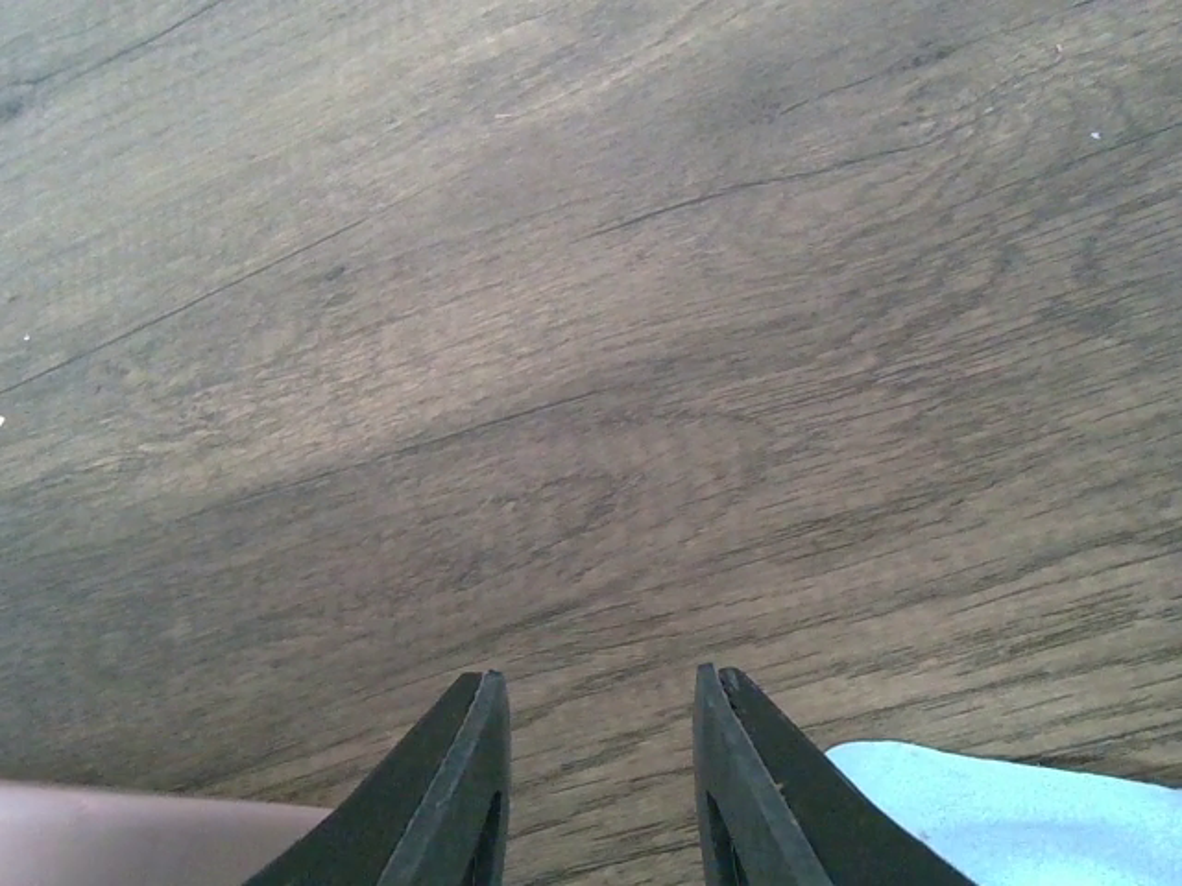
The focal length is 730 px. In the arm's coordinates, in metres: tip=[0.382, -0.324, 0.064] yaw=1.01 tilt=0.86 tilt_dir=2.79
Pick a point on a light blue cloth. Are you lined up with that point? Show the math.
Light blue cloth: pixel (1011, 826)
Spot straight below the gripper: (666, 726)
Gap right in the picture ≈ 0.058 m
Gap up in the picture ≈ -0.017 m
Picture right, in the arm's axes = (cos(yaw), sin(yaw)) = (cos(1.01), sin(1.01)) = (0.532, 0.847)
Picture up, in the arm's axes = (-sin(yaw), cos(yaw)) = (-0.847, 0.532)
Move = gap right · picture right + gap up · picture up = 0.058 · (0.532, 0.847) + (-0.017) · (-0.847, 0.532) = (0.045, 0.040) m
New position = tip + move = (0.382, -0.324) + (0.045, 0.040) = (0.427, -0.284) m
Distance to move = √(0.045² + 0.040²) = 0.060 m
Lined up (within 0.02 m)? 0.060 ≥ 0.02, so no
